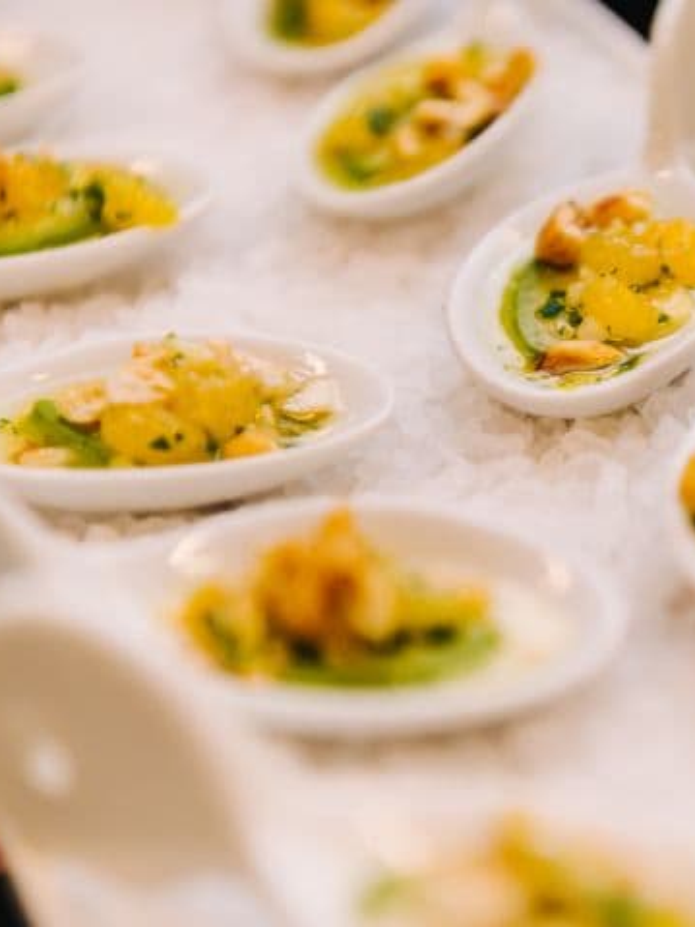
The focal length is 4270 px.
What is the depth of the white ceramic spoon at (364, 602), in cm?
62.7
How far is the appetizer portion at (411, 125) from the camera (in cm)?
75.4
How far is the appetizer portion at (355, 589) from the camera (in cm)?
61.7
